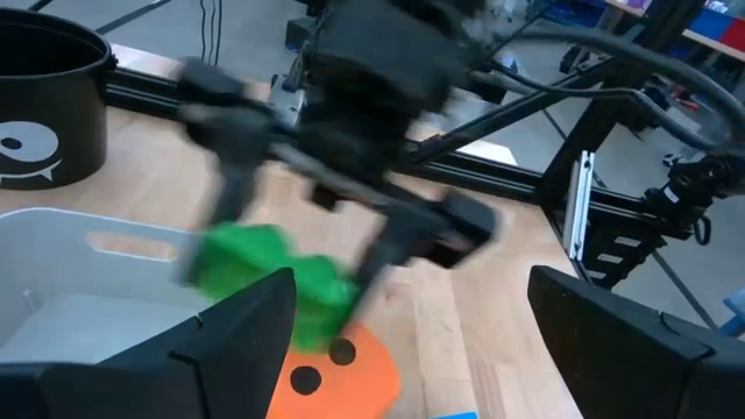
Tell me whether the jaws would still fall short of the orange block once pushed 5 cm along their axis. yes
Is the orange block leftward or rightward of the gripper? left
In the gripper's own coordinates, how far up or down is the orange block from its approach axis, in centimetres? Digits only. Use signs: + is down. 10.8
